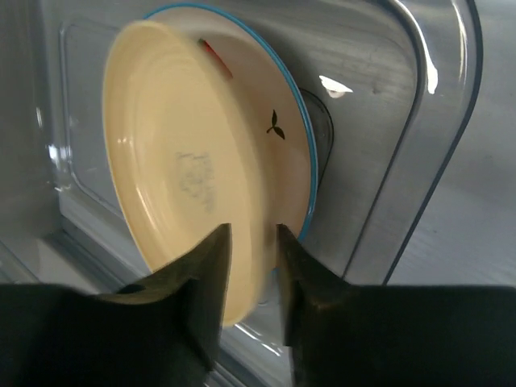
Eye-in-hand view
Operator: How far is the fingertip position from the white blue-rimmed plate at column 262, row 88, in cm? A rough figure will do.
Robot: 8 centimeters.
